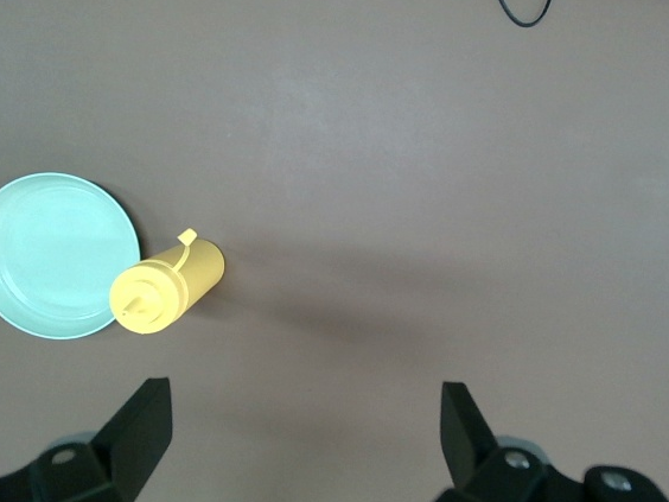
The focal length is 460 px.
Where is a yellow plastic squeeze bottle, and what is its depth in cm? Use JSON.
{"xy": [152, 293], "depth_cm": 39.0}
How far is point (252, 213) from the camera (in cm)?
55.5
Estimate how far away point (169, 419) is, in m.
0.151
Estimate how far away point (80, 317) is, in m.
0.558
